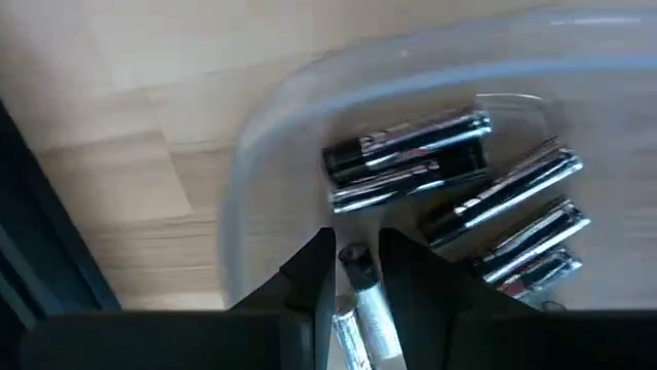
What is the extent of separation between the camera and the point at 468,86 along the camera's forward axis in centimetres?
8.4

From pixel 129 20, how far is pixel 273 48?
41 mm

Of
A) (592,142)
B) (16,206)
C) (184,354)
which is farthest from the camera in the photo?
(16,206)

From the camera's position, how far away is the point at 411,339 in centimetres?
7.7

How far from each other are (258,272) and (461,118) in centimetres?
8.5

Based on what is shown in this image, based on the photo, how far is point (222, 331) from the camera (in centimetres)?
3.5

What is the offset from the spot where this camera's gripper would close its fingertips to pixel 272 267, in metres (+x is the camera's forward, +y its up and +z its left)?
(0.010, -0.010, 0.031)

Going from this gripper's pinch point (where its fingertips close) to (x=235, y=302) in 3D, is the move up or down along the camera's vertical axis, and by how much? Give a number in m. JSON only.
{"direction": "down", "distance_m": 0.026}

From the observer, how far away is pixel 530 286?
3.94 inches

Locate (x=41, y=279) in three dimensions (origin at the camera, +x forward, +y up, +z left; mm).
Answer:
(116, -32, 102)

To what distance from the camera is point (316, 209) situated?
0.106 metres

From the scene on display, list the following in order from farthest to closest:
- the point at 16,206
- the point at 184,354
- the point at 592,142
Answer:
the point at 16,206 → the point at 592,142 → the point at 184,354

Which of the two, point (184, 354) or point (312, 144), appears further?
point (312, 144)

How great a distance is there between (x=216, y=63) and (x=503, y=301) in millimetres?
89

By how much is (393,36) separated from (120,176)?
0.320ft

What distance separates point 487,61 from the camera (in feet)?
0.266

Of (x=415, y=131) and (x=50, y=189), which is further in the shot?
(x=50, y=189)

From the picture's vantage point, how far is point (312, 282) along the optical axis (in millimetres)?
68

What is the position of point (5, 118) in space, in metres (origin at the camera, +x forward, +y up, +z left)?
(0.107, 0.022, 0.106)

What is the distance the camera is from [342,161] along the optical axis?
94 millimetres

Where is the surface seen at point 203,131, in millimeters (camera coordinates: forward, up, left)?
(100, 17, 38)

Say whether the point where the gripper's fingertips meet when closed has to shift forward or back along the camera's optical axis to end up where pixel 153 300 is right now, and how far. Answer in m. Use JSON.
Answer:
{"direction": "forward", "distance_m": 0.026}

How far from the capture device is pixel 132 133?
10.4 cm

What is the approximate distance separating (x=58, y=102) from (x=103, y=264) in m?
0.064

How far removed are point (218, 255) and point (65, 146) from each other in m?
0.062

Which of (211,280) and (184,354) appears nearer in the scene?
(184,354)

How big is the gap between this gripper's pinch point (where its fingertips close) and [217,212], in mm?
50
